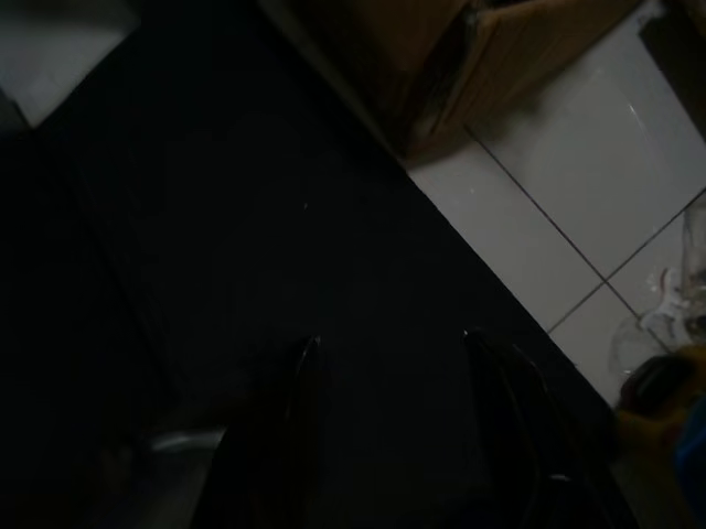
camera-to-point at (421,109) distance - 49.8 cm.
the point at (27,117) depth - 68.5 cm.
viewer distance to the point at (589,98) - 64.0 cm.
the point at (279,233) depth estimate - 63.1 cm.
dist the point at (279,233) to the point at (27,117) - 44.6 cm.
the point at (595,36) depth value - 61.0 cm.
camera depth of the point at (531,243) - 63.3 cm.
the point at (444,165) to the point at (595,36) dist - 26.8 cm.
